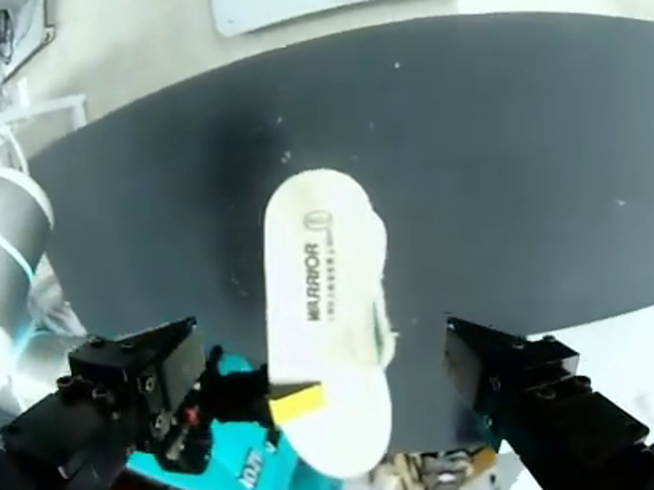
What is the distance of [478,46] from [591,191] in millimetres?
199

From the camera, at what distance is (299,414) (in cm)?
21.3

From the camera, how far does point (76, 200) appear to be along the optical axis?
0.416 meters

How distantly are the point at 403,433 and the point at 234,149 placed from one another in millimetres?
529

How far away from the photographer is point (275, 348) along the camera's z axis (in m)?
0.214

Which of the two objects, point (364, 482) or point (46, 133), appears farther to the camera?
point (364, 482)

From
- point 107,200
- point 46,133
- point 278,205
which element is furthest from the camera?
point 46,133

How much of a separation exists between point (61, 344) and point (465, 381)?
31.0 centimetres

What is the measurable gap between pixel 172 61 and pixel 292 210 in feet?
3.696

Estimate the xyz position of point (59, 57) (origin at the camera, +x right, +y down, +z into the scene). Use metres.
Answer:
(-1.278, -0.844, 1.019)

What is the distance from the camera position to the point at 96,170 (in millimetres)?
383

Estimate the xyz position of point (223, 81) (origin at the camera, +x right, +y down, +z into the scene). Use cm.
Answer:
(-10.7, -16.5, 30.2)

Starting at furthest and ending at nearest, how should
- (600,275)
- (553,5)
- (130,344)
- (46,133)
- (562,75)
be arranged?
(46,133) > (553,5) > (600,275) > (562,75) > (130,344)

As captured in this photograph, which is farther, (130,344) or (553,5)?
(553,5)

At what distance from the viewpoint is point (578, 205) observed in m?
0.291

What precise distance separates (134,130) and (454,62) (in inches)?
14.43

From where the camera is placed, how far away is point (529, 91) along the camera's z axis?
0.825ft

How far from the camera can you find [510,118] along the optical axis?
0.268 m

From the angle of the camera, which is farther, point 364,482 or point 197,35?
point 364,482

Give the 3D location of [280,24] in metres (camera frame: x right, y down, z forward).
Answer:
(-0.143, -0.673, 0.864)

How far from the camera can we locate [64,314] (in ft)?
3.995

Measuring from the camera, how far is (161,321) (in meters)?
0.487

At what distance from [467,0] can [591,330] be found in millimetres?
934
